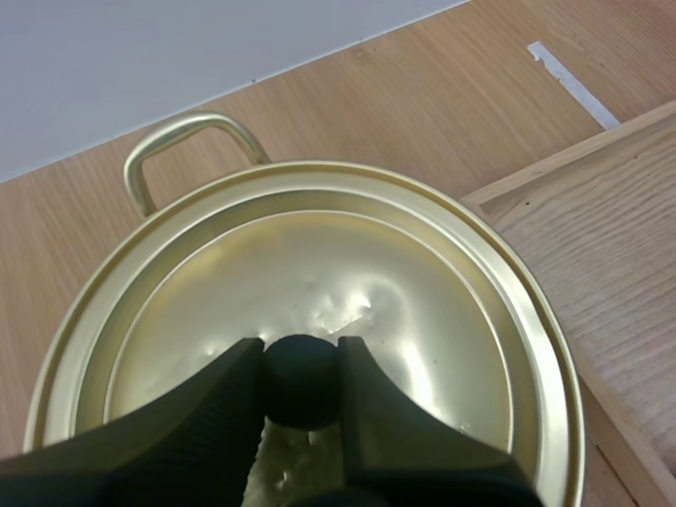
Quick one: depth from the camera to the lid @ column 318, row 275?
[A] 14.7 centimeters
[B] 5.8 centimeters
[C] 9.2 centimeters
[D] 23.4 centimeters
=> [A]
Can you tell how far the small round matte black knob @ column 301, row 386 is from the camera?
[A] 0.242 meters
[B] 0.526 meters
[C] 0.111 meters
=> [C]
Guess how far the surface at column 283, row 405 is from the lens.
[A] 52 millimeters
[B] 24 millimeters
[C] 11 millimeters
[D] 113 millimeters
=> [D]
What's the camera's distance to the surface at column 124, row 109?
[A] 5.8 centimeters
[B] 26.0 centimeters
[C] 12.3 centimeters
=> [B]
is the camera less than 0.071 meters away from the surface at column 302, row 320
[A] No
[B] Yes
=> [A]
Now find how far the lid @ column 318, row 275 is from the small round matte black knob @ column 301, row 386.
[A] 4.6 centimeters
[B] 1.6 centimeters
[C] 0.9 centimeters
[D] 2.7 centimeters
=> [A]
